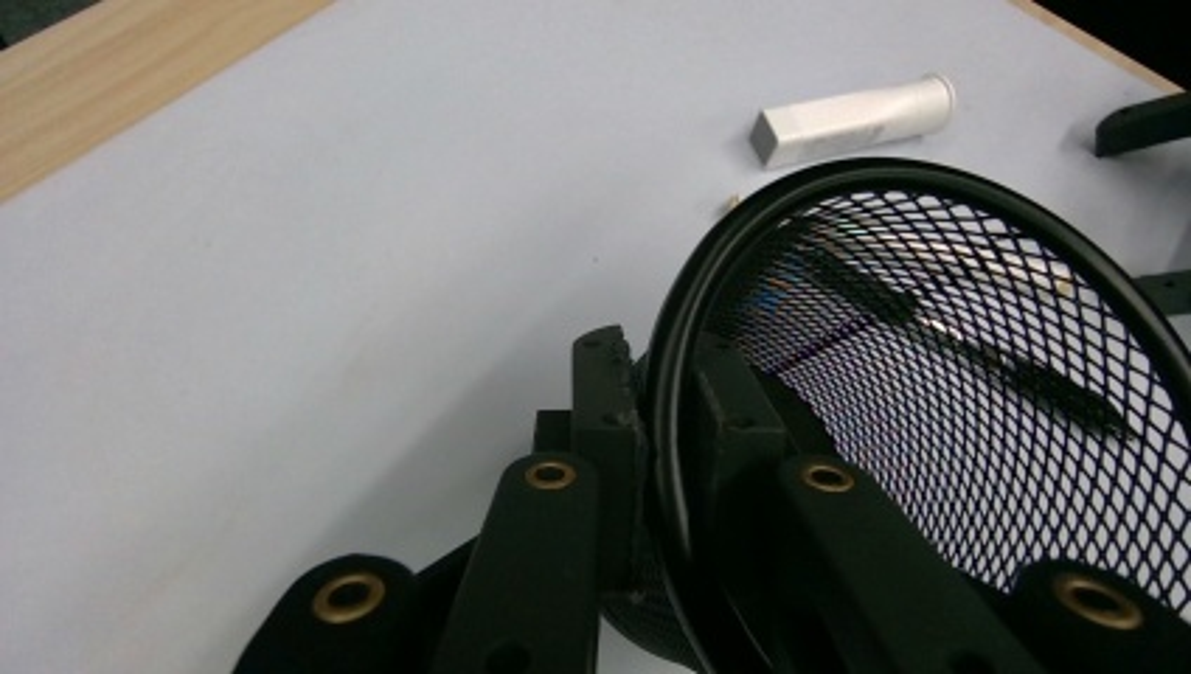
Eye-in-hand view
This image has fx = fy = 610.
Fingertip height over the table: 10 centimeters.
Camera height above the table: 21 centimeters.
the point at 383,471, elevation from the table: 0 centimeters.
